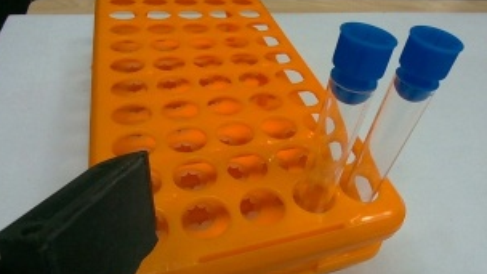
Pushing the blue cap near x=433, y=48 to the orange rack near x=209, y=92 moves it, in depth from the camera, farther
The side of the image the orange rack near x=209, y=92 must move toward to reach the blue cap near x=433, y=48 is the right.
